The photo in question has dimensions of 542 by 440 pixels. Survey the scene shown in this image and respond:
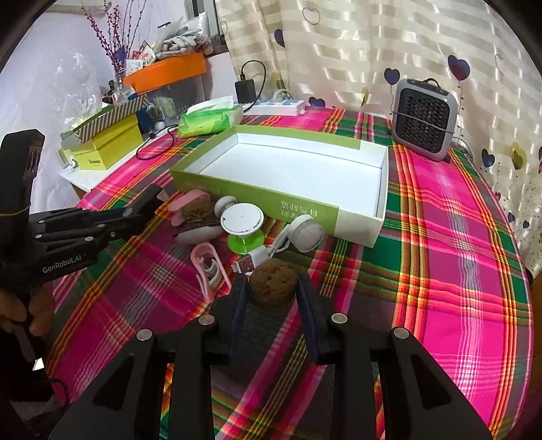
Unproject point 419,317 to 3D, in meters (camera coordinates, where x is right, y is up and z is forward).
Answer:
(0.114, -0.070, 0.117)

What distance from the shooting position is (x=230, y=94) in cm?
58.8

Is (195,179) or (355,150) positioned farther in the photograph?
(355,150)

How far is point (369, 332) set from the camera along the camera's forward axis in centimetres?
7.1

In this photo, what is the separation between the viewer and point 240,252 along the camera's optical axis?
175 mm

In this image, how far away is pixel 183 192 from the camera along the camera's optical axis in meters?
0.26

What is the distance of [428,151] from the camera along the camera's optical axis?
26.6 centimetres

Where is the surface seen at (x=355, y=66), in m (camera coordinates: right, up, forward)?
(0.208, 0.390, 0.362)

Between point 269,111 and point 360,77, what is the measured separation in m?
0.25

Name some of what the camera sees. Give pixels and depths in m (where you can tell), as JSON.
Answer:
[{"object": "grey fan heater", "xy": [423, 118], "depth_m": 0.242}, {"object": "round white charger", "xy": [307, 234], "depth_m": 0.158}, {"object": "box", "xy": [237, 188], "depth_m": 0.196}, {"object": "desk", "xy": [457, 271]}, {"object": "pink clip", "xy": [208, 267]}]

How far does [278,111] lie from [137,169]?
1.124ft

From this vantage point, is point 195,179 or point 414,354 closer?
point 414,354

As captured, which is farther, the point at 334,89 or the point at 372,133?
the point at 334,89

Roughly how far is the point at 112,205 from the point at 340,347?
35.7cm

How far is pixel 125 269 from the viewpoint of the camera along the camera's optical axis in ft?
0.58

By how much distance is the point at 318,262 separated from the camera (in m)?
0.17

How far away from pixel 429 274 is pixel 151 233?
0.28 meters

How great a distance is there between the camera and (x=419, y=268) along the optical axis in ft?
0.48
